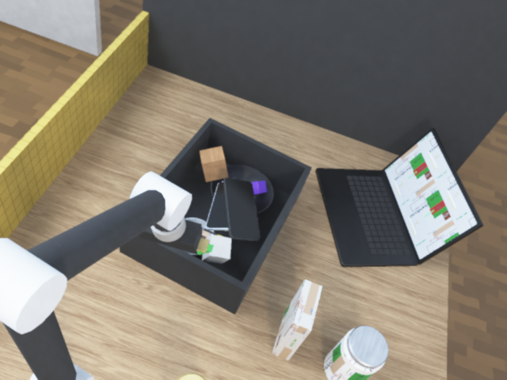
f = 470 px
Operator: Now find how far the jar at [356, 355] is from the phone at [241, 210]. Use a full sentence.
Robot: The distance of the phone at [241, 210] from the jar at [356, 355] is about 40.2 centimeters.
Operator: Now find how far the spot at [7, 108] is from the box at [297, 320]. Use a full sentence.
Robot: The distance of the box at [297, 320] from the spot at [7, 108] is about 192.6 centimeters.
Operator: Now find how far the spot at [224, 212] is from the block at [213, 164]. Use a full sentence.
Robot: The distance of the block at [213, 164] from the spot at [224, 212] is about 13.5 centimeters.
